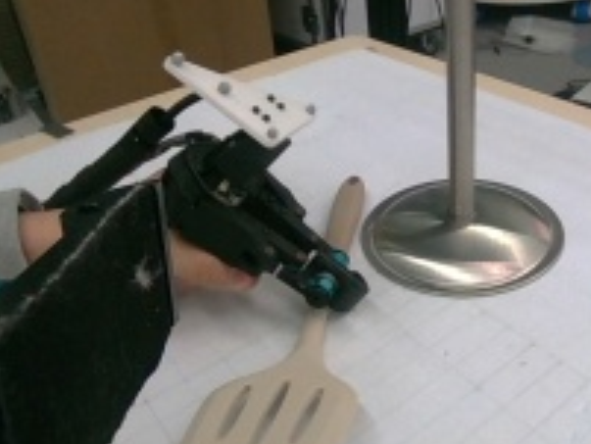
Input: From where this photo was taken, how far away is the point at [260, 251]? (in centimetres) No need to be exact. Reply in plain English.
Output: 37 cm, roughly.
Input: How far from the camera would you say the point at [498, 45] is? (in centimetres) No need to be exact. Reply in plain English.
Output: 281 cm.
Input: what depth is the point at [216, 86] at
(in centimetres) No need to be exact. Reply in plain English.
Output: Roughly 34 cm from the viewpoint.
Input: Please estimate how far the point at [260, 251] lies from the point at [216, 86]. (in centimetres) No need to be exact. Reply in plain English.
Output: It's about 10 cm.
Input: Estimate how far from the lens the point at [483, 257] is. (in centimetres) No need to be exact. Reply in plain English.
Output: It's about 43 cm away.
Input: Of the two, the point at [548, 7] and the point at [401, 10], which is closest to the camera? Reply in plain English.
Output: The point at [401, 10], it seems.
